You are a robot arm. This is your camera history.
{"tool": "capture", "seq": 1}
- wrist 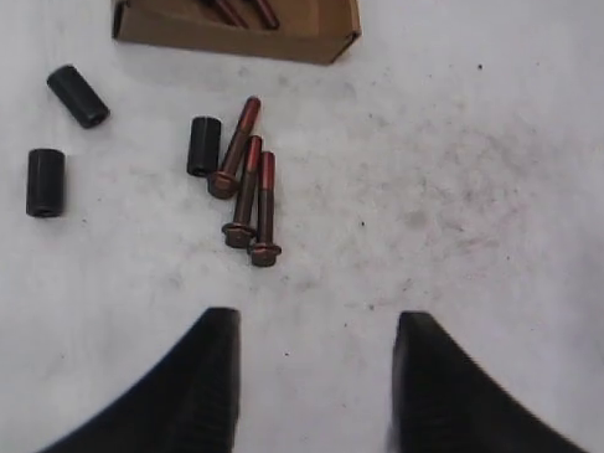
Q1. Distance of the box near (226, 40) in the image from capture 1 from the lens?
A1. 379 mm.

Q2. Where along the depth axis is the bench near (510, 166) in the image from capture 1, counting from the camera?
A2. 460 mm.

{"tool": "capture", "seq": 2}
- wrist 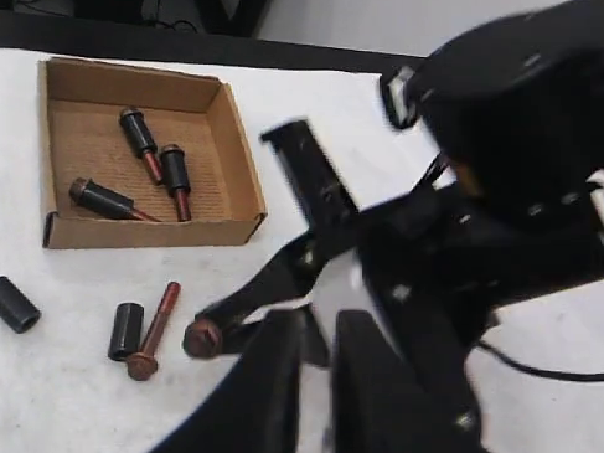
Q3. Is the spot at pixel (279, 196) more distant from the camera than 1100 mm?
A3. No.

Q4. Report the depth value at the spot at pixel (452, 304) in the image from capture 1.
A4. 406 mm.

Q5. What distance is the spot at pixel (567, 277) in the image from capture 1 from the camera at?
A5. 448 mm.

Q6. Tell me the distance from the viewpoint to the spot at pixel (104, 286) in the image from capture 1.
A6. 328 mm.

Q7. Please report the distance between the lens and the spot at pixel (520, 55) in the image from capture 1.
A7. 500 mm.

